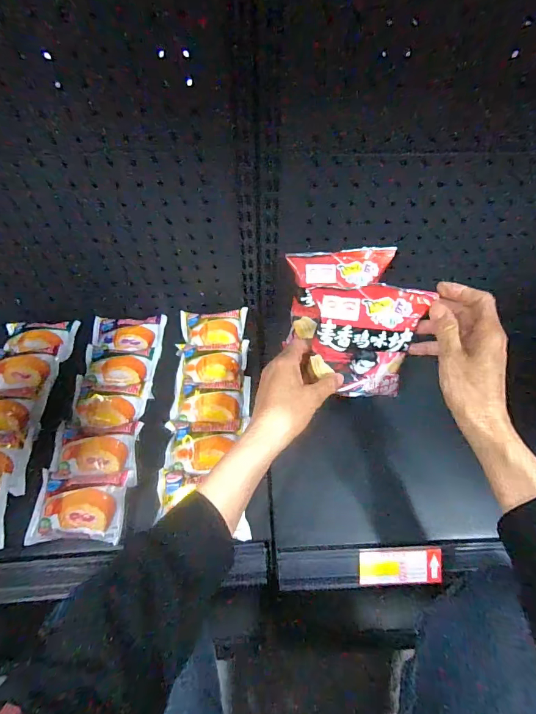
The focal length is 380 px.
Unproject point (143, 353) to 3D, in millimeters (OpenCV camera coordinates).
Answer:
(-179, -5, 553)

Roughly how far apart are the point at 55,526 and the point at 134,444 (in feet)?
0.376

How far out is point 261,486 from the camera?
45.4cm

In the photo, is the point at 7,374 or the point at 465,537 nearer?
the point at 465,537

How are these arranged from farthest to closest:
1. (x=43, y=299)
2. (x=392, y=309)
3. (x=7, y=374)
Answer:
(x=43, y=299)
(x=7, y=374)
(x=392, y=309)

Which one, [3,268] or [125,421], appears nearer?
[125,421]

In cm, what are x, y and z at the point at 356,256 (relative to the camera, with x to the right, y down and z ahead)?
(11.4, -13.1, 49.8)

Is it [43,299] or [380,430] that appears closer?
[380,430]

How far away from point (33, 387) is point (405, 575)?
20.13 inches

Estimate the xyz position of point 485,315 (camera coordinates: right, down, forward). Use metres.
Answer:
(0.207, -0.040, 0.366)

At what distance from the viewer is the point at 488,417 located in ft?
1.105

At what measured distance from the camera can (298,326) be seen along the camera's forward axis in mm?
539

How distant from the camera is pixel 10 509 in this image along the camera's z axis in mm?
430

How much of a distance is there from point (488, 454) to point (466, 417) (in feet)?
0.114

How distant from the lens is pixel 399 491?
47.7 cm

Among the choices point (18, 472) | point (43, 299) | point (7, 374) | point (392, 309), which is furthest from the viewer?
point (43, 299)

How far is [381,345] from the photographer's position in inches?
16.18

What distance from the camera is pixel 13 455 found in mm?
453

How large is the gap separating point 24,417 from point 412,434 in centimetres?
49.1

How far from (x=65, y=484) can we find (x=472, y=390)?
432mm

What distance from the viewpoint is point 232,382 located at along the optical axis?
515 millimetres

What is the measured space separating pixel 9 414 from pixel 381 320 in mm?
461

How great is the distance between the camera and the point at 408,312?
400 mm
